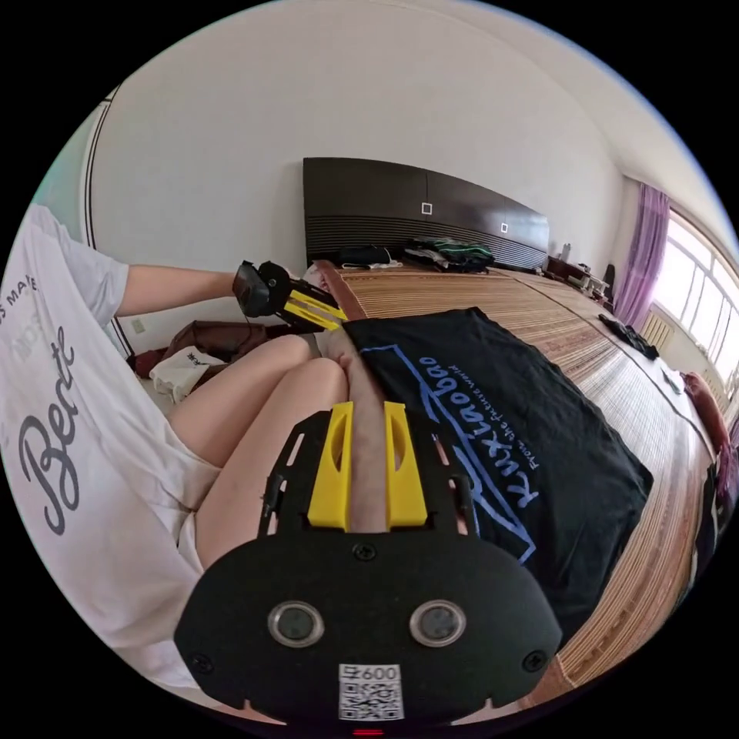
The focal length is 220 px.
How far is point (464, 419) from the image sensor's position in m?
0.364

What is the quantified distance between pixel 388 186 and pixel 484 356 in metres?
1.511

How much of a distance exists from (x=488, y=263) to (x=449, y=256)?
33.2 centimetres

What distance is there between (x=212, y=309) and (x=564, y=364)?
2244 millimetres

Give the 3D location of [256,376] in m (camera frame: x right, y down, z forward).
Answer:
(-0.241, -0.006, 0.427)

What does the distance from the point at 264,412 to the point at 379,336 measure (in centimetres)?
33.2

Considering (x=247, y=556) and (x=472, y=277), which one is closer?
(x=247, y=556)

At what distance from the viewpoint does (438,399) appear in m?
0.392

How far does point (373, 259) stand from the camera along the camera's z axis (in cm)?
110.6

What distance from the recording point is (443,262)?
3.788 feet

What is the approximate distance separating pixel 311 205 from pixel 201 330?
1.335 m

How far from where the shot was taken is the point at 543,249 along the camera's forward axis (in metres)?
1.847

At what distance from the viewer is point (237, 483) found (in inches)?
10.78

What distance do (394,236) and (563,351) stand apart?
1.396 metres

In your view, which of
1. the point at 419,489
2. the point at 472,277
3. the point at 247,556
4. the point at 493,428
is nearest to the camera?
the point at 247,556

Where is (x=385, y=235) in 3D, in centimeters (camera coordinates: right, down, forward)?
(11.9, -107.5, 142.1)

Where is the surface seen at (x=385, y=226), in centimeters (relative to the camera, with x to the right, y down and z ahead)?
(11.7, -113.1, 137.7)

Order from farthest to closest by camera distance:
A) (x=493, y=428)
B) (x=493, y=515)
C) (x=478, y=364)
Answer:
(x=478, y=364)
(x=493, y=428)
(x=493, y=515)

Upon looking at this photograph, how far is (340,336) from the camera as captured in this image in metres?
0.585

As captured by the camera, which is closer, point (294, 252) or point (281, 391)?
point (281, 391)

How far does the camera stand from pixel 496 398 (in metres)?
0.407

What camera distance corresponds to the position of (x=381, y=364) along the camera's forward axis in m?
0.464

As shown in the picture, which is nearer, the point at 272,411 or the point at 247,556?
the point at 247,556
